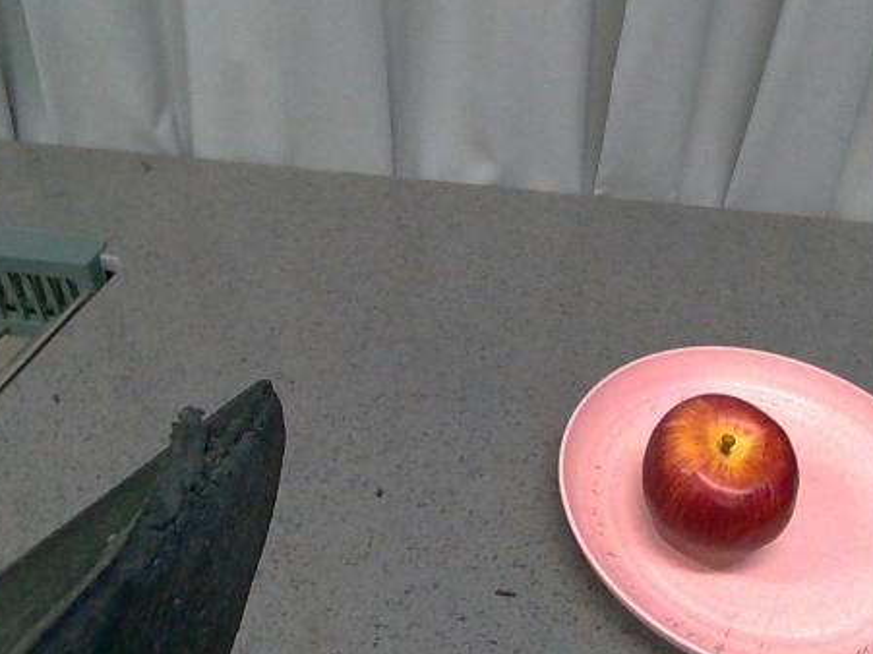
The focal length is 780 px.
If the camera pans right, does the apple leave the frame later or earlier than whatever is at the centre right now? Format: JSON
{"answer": "later"}

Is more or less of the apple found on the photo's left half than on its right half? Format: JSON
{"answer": "less"}

